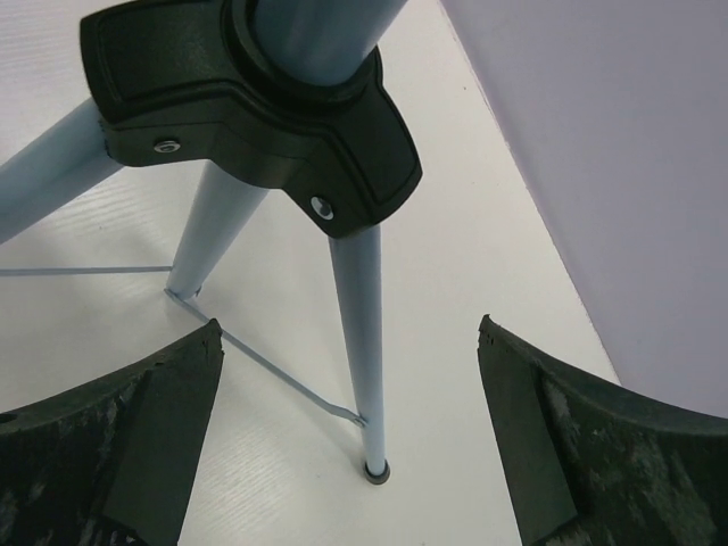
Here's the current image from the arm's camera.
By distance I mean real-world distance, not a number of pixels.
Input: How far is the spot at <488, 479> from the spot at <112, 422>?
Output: ~38.5cm.
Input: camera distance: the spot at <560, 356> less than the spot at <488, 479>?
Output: No.
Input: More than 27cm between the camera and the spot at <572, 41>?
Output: Yes.
